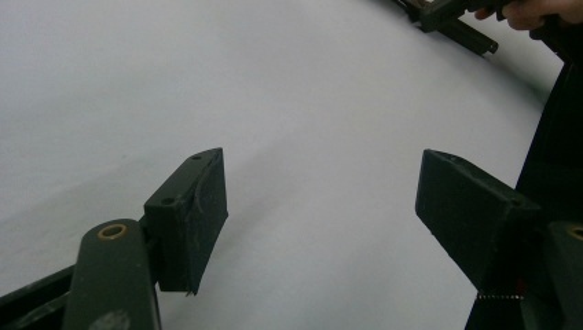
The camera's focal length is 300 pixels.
viewer distance to the spot at pixel (129, 102) ... 15.3 centimetres
viewer distance to the spot at pixel (17, 190) ... 11.7 centimetres
viewer distance to the spot at pixel (300, 43) ... 23.0 centimetres
viewer distance to the spot at pixel (290, 266) ... 14.7 centimetres
viewer distance to the spot at pixel (502, 237) ... 7.2 centimetres
viewer distance to the spot at pixel (494, 57) ... 36.4 centimetres
d(the spot at pixel (502, 237), the spot at pixel (290, 266)) ... 9.7 centimetres
camera range to the spot at pixel (319, 80) ... 21.9 centimetres
